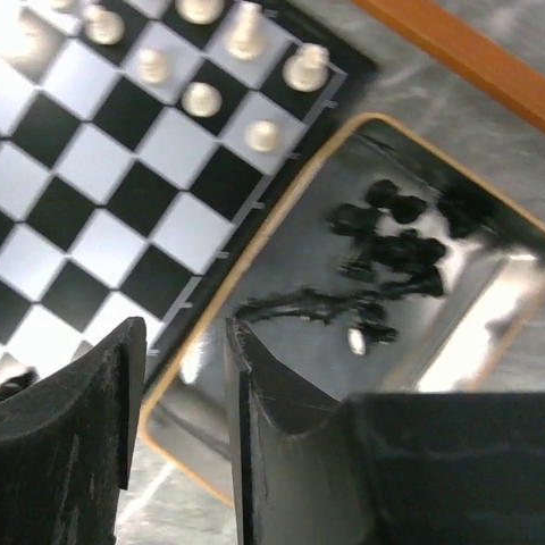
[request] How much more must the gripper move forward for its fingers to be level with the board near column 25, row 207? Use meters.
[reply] 0.115 m
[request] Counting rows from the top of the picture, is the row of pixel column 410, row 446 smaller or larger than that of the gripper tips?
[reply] larger
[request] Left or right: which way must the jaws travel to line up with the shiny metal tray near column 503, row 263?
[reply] right
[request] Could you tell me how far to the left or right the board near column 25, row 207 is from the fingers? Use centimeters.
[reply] left by 9.1 cm
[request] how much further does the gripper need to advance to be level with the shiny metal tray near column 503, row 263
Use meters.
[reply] 0.091 m
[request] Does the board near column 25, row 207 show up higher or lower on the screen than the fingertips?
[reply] higher
